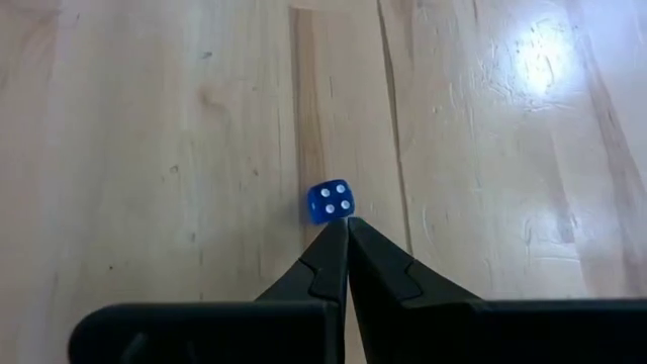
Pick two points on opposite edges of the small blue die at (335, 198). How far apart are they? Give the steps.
Real span ≈ 1.7 cm
Opposite edges: (309, 206), (352, 194)
Span in the image = √((352 - 309)² + (206 - 194)²) = 45 px
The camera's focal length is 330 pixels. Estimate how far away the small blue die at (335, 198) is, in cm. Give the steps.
Depth = focal length × real span / span in the image = 330 × 1.7 / 45 = 12.5 cm
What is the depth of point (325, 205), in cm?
11.9
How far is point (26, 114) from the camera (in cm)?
11.2
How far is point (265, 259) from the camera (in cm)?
12.0
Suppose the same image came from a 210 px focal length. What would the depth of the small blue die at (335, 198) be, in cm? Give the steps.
Depth = focal length × real span / span in the image = 210 × 1.7 / 45 = 7.9 cm
